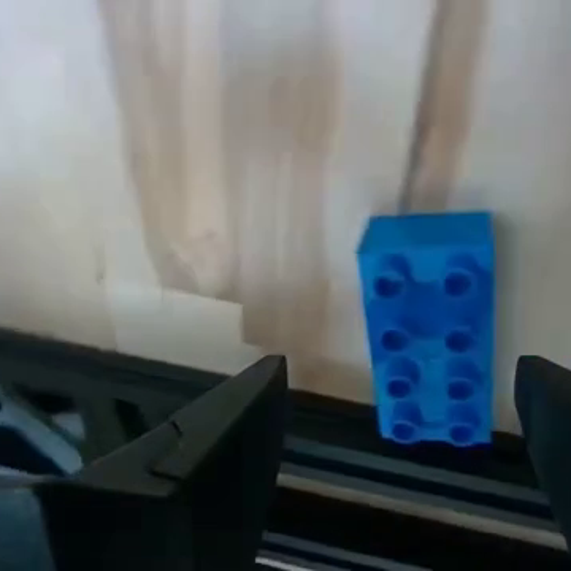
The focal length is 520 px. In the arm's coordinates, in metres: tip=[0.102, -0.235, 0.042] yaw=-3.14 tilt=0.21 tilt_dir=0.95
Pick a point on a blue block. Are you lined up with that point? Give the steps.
Blue block: pixel (427, 324)
Where the gripper would land: (400, 321)
Gap right in the picture: about 0.006 m
Gap up in the picture: about 0.000 m
Picture right, in the arm's axes = (cos(yaw), sin(yaw)) = (cos(-3.14), sin(-3.14)) = (-1.000, -0.002)
Picture up, in the arm's axes = (-sin(yaw), cos(yaw)) = (0.002, -1.000)
Move = gap right * picture right + gap up * picture up = 0.006 * (-1.000, -0.002) + 0.000 * (0.002, -1.000) = (-0.006, 0.000) m
Target = tip + move = (0.102, -0.235) + (-0.006, 0.000) = (0.096, -0.235) m
Distance to move = sqrt((-0.006)^2 + 0.000^2) = 0.006 m
Lined up (within 0.02 m)? 0.006 < 0.02, so yes
